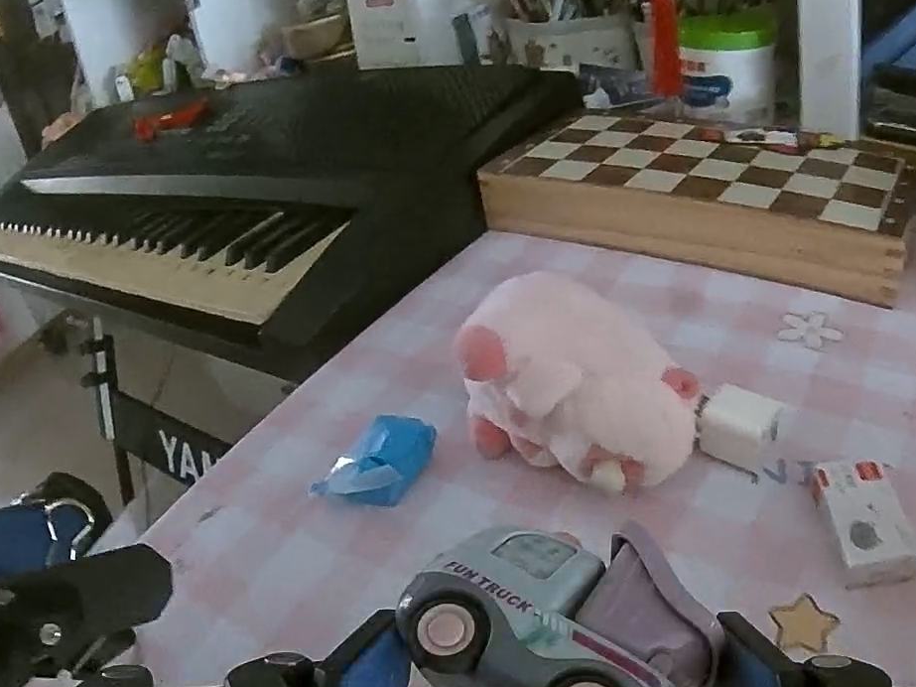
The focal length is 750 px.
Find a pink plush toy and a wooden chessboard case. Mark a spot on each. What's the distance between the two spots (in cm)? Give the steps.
Pink plush toy: at (568, 379), depth ~ 28.4 cm
Wooden chessboard case: at (821, 218), depth ~ 37.9 cm
Gap across the image ~ 17.5 cm
Depth gap = 37.9 - 28.4 = 9.5 cm
Distance = sqrt(gap across the image**2 + depth gap**2) = sqrt(17.5**2 + 9.5**2) = 19.9 cm
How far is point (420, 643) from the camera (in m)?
0.116
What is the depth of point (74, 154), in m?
0.823
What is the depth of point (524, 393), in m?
0.284
